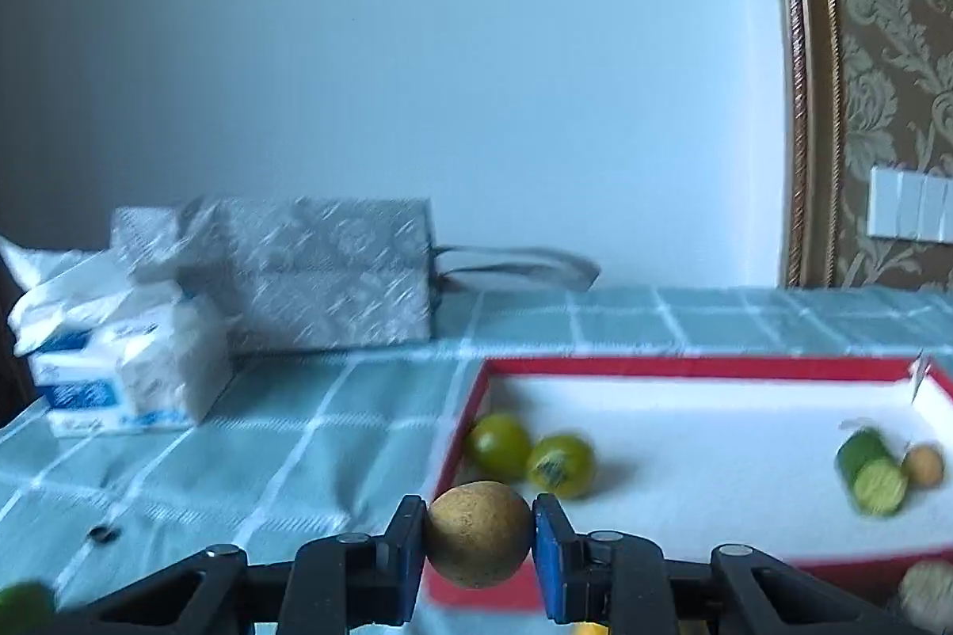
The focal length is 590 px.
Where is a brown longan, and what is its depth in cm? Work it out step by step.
Position in the image: (479, 534)
Edges: (479, 481), (479, 589)
Size in pixels = 589 - 481 = 108 px
Actual size ≈ 2.5 cm
Depth = focal length * actual size / size in pixels = 590 * 2.5 / 108 = 13.7 cm
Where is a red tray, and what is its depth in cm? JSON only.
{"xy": [723, 368], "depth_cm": 36.0}
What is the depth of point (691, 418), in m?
0.349
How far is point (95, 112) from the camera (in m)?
0.692
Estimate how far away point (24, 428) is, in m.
0.373
